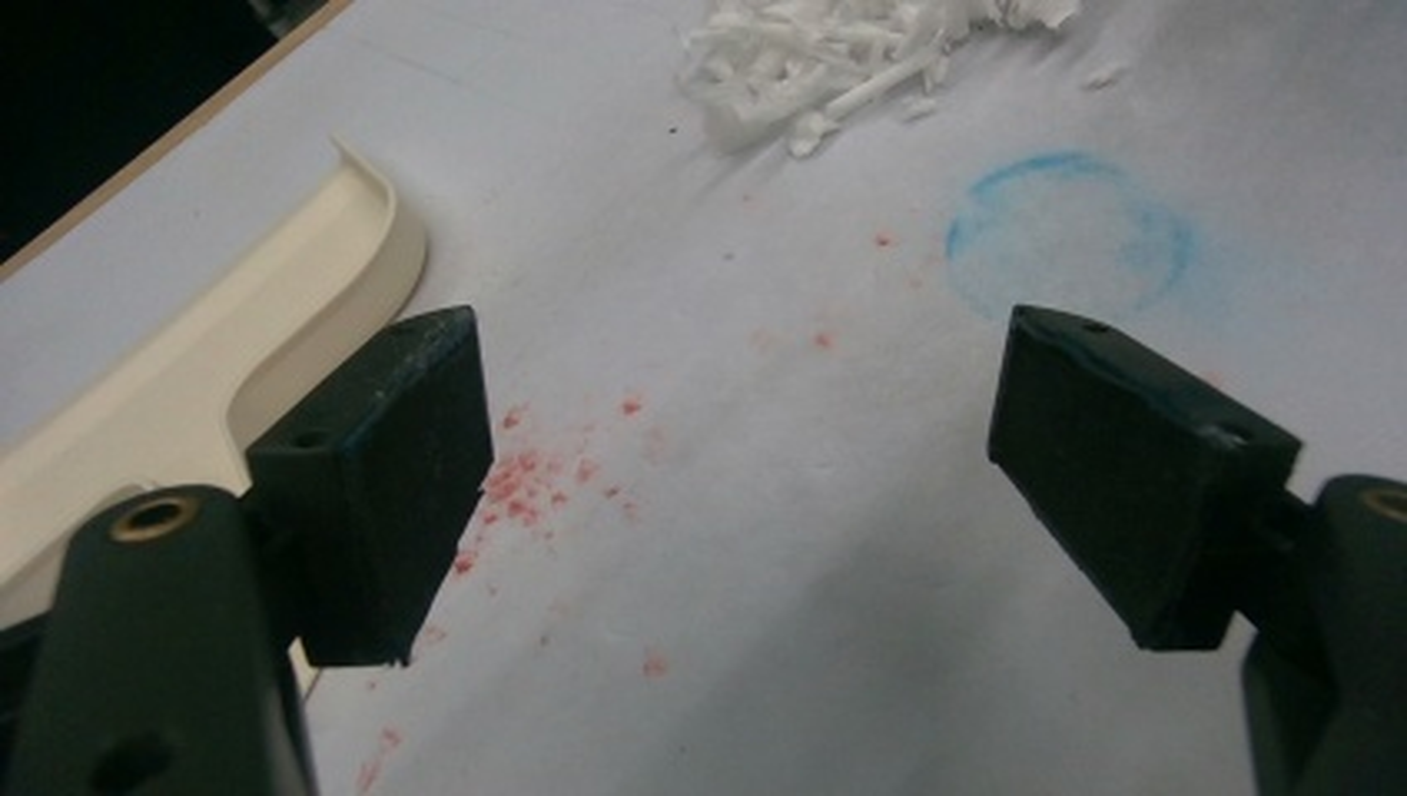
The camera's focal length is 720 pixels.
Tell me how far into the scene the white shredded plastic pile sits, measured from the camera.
About 21.4 centimeters.

